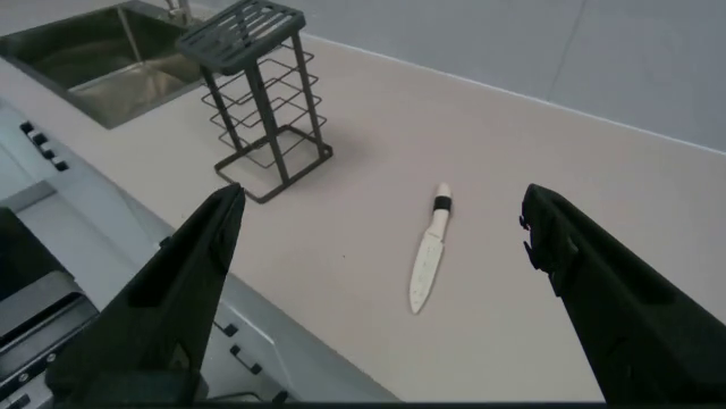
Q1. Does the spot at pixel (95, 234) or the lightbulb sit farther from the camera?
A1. Not found

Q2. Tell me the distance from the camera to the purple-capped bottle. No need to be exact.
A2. Not in this picture

